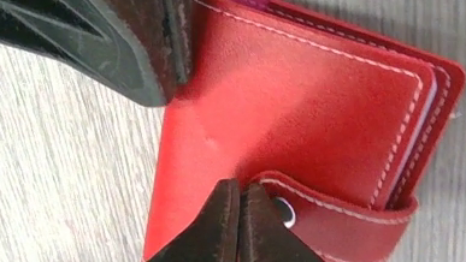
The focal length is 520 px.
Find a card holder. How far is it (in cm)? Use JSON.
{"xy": [310, 111], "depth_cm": 13.5}
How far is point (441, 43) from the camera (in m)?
0.140
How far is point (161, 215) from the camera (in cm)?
17.1
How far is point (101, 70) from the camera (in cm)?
13.5
